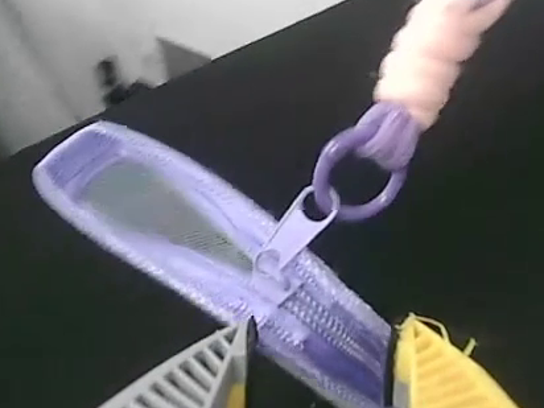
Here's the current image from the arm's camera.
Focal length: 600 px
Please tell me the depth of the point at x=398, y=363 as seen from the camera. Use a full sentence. From the viewpoint of this photo, the point at x=398, y=363 is 11.5 cm away.
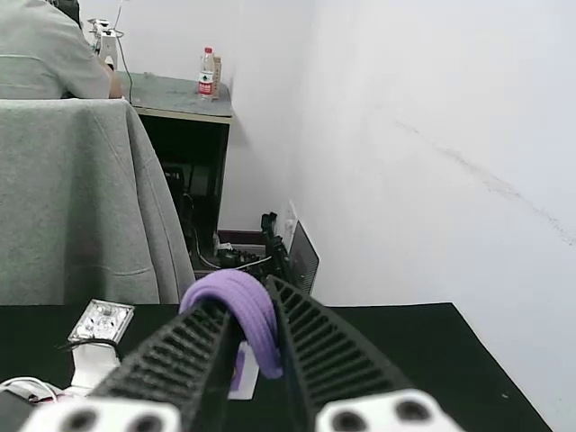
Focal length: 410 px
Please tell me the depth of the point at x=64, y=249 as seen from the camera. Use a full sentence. From the viewpoint of this photo, the point at x=64, y=249 is 73.8 cm away.
